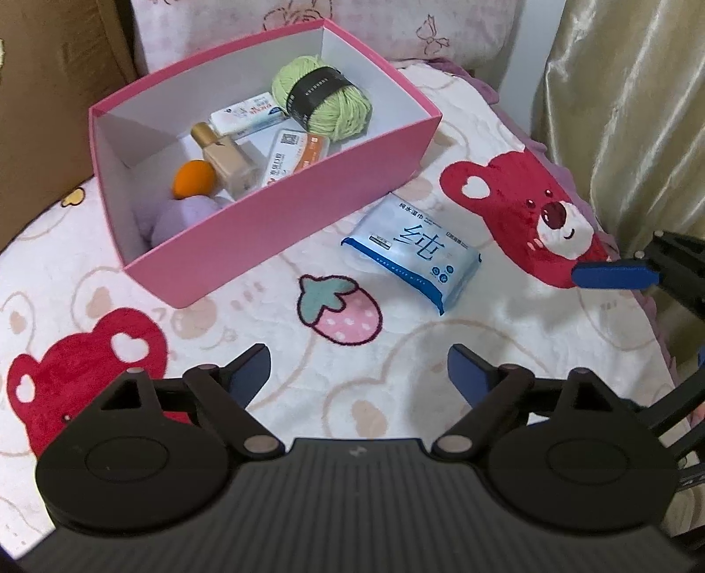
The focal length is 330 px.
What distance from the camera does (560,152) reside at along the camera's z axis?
584 millimetres

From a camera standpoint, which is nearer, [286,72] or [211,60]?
[211,60]

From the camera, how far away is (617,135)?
0.517 m

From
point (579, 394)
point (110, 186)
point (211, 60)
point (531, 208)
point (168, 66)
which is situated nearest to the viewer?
point (579, 394)

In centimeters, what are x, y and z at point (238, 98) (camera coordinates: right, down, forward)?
(-14.2, -21.0, 33.9)

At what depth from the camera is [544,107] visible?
54.3 cm

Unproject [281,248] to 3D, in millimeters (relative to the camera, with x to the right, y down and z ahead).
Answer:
(-70, -22, 304)

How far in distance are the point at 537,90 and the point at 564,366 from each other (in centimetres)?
77.7

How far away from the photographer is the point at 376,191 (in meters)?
0.323

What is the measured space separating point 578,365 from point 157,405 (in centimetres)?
38.8

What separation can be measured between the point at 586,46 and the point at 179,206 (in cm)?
73.9

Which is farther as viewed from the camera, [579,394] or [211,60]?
[211,60]

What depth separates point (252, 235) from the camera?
248 millimetres

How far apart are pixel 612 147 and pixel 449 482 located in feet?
2.717

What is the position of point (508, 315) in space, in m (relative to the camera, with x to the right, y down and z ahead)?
(0.159, 0.044, 0.315)

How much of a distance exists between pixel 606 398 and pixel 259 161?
0.355 metres

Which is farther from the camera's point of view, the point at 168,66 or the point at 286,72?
the point at 286,72

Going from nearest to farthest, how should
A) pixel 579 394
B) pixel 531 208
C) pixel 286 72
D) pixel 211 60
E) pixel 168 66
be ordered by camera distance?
1. pixel 579 394
2. pixel 168 66
3. pixel 211 60
4. pixel 286 72
5. pixel 531 208

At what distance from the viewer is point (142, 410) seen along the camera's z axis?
0.063m

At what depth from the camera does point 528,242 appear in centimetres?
35.2

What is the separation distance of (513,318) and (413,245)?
133 millimetres

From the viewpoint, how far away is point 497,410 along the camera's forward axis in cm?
7.3

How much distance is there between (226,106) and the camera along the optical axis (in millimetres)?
340
